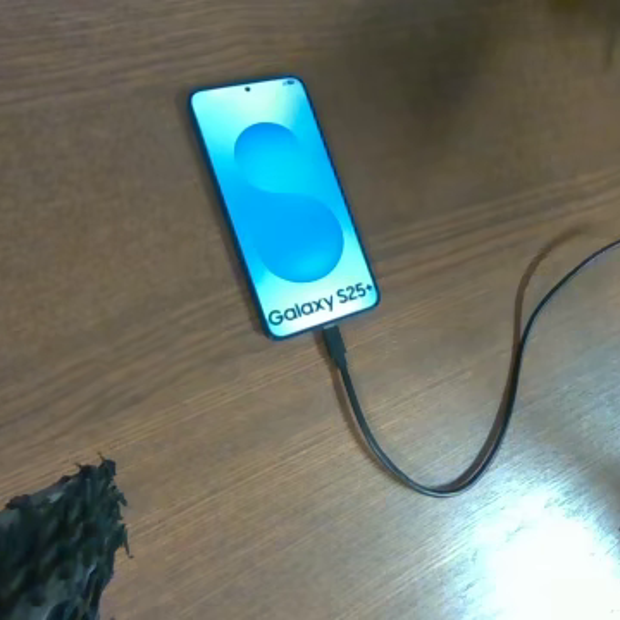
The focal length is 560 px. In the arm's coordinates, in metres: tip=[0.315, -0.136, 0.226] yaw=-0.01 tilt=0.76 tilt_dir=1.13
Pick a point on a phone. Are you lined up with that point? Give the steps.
Phone: pixel (300, 247)
Going straight down, the gripper lands at: (227, 459)
Offset right in the image: about 0.035 m
Offset up in the image: about 0.126 m
Image right, in the arm's axes = (cos(yaw), sin(yaw)) = (cos(-0.01), sin(-0.01)) = (1.000, -0.010)
Image up, in the arm's axes = (-sin(yaw), cos(yaw)) = (0.010, 1.000)
Move = offset right * image right + offset up * image up = 0.035 * (1.000, -0.010) + 0.126 * (0.010, 1.000) = (0.036, 0.126) m
New position = tip + move = (0.315, -0.136) + (0.036, 0.126) = (0.351, -0.010) m
Distance to move = sqrt(0.036^2 + 0.126^2) = 0.131 m
Lined up (within 0.02 m)? 0.131 >= 0.02, so no
